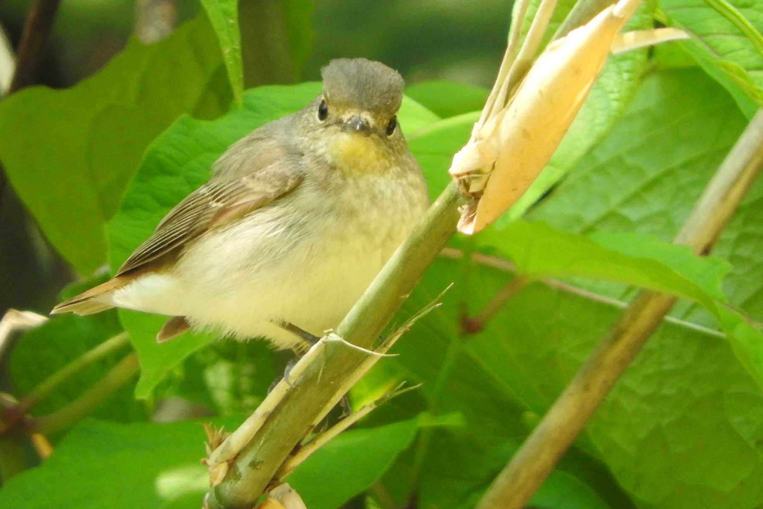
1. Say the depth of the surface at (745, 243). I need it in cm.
47.6 cm
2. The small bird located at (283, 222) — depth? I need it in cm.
48.1 cm
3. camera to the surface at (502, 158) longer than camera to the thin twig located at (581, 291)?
No
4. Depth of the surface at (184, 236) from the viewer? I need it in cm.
49.9 cm
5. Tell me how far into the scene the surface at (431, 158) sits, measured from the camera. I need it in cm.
47.3 cm
